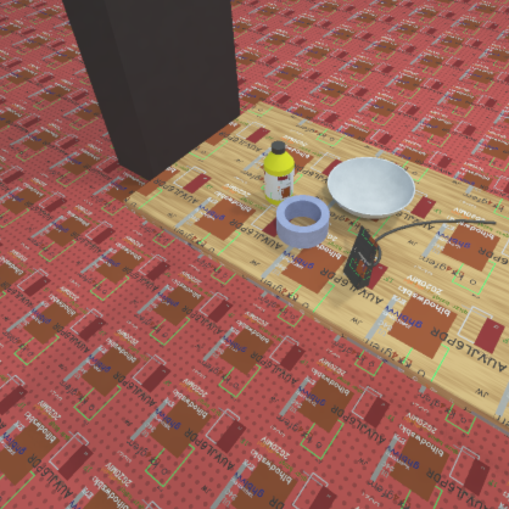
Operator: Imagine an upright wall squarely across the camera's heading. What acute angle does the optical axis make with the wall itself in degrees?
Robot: Approximately 40 degrees.
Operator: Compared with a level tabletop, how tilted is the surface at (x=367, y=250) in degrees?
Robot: Approximately 78 degrees.
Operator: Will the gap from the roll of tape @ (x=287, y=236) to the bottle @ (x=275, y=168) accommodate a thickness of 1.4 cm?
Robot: Yep.
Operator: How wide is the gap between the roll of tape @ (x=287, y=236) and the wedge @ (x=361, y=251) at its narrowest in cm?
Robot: Approximately 8.2 cm.
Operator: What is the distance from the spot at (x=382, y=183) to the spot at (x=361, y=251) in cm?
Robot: Approximately 28.2 cm.
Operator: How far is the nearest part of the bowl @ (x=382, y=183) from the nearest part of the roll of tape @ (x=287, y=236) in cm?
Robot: Approximately 2.4 cm.
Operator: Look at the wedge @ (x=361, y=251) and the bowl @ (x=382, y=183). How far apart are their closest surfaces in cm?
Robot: Approximately 10.0 cm.
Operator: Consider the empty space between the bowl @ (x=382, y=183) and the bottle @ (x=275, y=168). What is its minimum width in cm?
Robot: Approximately 7.4 cm.
